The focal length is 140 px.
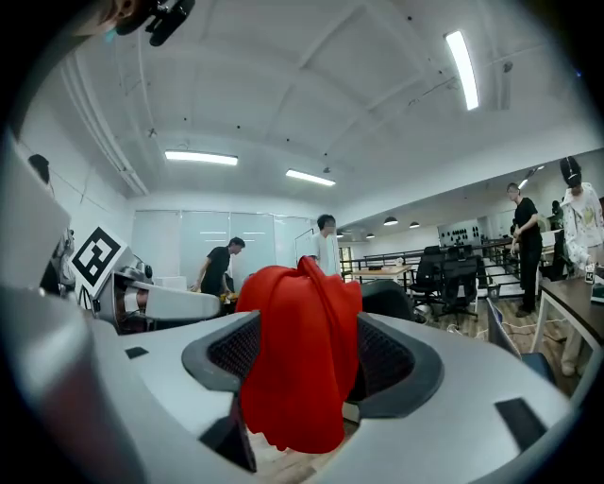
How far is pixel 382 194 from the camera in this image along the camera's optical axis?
348.7 centimetres

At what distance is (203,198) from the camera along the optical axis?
293.6 centimetres

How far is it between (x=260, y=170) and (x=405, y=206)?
12.808 feet

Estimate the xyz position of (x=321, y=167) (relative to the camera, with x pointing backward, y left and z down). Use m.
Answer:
(-3.736, -0.494, -2.105)

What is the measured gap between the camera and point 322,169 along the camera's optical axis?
382.8 centimetres

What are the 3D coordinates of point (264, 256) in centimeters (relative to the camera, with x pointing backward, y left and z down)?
(-359.1, 101.1, 36.9)

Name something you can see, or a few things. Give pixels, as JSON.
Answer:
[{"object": "red garment", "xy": [297, 370]}]

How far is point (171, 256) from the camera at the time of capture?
239.2 cm

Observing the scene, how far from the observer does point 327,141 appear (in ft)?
9.780

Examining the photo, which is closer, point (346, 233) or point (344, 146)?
point (344, 146)

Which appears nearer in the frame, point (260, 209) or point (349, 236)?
point (260, 209)

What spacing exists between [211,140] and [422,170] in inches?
184.46

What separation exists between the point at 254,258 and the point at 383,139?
4427 millimetres

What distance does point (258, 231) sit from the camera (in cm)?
358.5

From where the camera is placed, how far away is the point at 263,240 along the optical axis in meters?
3.634

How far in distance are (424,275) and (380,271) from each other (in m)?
0.824

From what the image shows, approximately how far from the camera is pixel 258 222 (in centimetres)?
361.3

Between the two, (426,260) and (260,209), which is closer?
(426,260)
